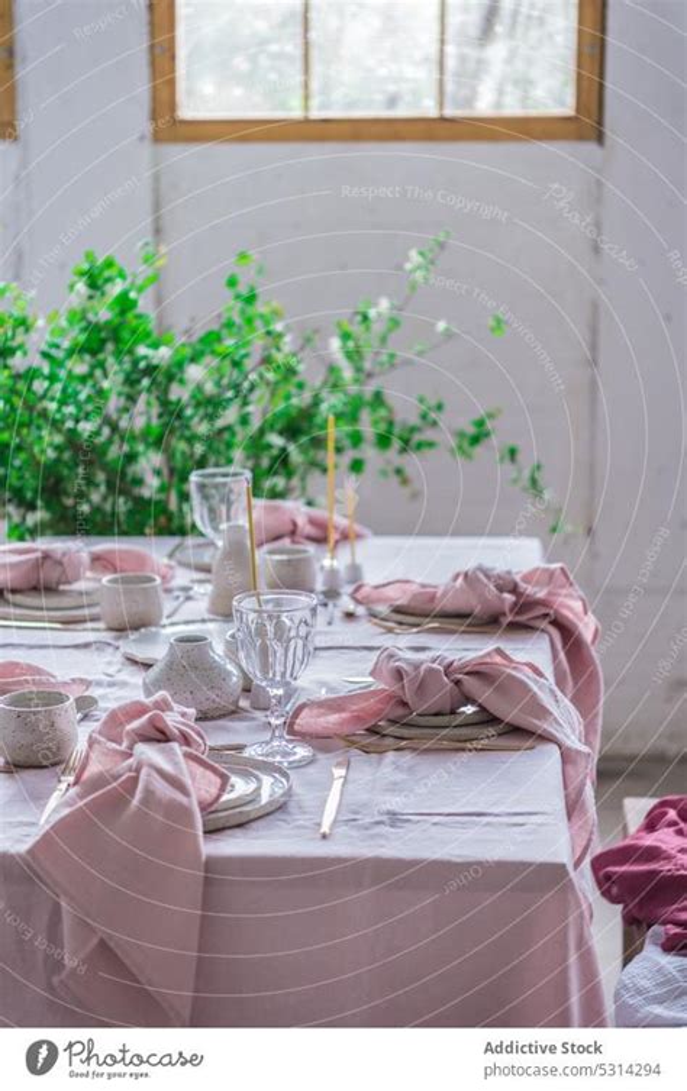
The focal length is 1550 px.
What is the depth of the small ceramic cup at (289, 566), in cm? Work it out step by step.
Edges: (262, 568), (316, 568)
Actual span ≈ 7.5 cm
Span in pixels = 316 − 262 = 54 px
Distance from the camera = focal length × actual span / span in pixels = 1550 × 7.5 / 54 = 215.3 cm
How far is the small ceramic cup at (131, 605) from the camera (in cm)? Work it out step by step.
Edges: (99, 602), (163, 602)
Actual span ≈ 8.2 cm
Span in pixels = 163 − 99 = 64 px
Distance from the camera = focal length × actual span / span in pixels = 1550 × 8.2 / 64 = 198.6 cm
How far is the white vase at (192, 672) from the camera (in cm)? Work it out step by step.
Edges: (142, 683), (242, 683)
Actual span ≈ 10.3 cm
Span in pixels = 242 − 142 = 100 px
Distance from the camera = focal length × actual span / span in pixels = 1550 × 10.3 / 100 = 159.7 cm
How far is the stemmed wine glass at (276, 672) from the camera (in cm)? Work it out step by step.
Edges: (283, 592), (283, 767)
Actual span ≈ 16.7 cm
Span in pixels = 767 − 592 = 175 px
Distance from the camera = focal length × actual span / span in pixels = 1550 × 16.7 / 175 = 147.9 cm
